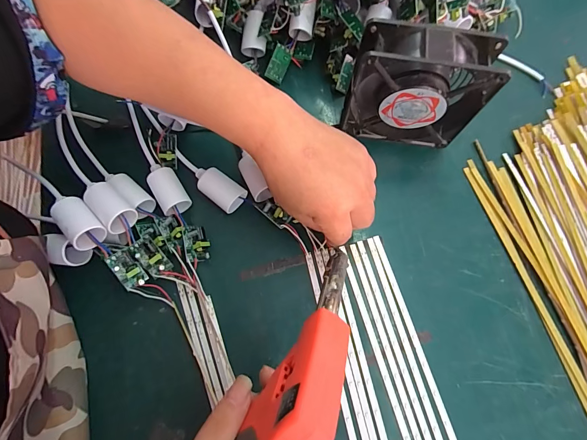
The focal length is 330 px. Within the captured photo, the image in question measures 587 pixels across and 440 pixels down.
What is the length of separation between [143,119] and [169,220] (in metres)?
0.12

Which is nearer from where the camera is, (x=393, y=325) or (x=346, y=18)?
(x=393, y=325)

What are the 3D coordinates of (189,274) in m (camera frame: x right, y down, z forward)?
(-0.099, 0.052, 0.316)

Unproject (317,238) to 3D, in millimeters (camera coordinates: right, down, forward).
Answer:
(24, 18, 327)

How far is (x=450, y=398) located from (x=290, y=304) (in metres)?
0.17

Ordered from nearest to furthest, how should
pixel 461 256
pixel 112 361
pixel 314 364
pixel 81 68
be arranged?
pixel 314 364 < pixel 81 68 < pixel 112 361 < pixel 461 256

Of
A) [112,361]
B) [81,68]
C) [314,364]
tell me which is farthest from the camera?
[112,361]

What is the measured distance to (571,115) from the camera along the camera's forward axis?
360 mm

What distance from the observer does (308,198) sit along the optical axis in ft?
0.84

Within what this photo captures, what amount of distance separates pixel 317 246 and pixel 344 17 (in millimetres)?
242

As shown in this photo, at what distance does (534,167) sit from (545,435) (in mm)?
260

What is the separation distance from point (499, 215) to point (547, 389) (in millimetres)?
168

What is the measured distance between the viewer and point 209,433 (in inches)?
8.32

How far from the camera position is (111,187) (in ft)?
1.00

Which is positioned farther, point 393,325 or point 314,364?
point 393,325

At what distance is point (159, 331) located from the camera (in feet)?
1.01

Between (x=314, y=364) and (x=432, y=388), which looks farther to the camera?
(x=432, y=388)

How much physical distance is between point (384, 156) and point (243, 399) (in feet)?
0.90

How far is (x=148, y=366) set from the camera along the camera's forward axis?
0.30 metres

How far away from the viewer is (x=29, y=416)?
242 millimetres

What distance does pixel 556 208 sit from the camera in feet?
1.14

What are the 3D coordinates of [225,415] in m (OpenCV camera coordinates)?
(-0.045, 0.128, 0.217)

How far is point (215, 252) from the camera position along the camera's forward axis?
33.0 centimetres
